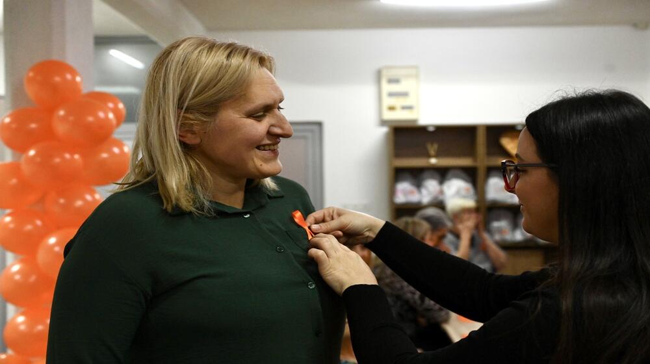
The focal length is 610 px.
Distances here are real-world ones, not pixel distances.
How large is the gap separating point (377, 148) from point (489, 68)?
1.32 m

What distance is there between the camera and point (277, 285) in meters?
1.23

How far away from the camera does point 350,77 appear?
589 cm

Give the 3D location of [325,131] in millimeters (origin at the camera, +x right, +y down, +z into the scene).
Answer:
(9, -486, 5891)

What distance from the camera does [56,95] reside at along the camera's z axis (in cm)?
290

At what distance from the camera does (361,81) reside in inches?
232

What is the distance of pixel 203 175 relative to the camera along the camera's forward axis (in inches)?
51.6

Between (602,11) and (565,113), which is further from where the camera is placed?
(602,11)

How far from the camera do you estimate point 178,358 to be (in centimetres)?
115

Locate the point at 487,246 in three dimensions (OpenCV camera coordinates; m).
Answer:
(1.28, 0.51, 4.83)

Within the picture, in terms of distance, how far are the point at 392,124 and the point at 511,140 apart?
3.61 feet

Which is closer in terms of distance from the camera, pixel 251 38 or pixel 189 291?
pixel 189 291

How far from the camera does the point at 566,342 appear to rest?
1.07 metres

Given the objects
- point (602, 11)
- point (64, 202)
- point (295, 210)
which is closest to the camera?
point (295, 210)

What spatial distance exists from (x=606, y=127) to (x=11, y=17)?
316 centimetres

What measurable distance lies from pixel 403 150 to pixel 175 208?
185 inches

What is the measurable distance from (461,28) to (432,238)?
2.77 m

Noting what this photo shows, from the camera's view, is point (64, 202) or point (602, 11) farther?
point (602, 11)

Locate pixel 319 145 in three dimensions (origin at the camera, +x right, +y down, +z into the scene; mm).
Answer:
(-54, -352, 5961)

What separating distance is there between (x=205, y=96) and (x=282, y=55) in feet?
15.6

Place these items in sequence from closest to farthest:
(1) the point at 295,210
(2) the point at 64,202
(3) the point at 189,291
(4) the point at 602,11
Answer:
(3) the point at 189,291, (1) the point at 295,210, (2) the point at 64,202, (4) the point at 602,11

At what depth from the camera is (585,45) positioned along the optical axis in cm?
586

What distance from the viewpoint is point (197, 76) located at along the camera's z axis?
1.23 meters
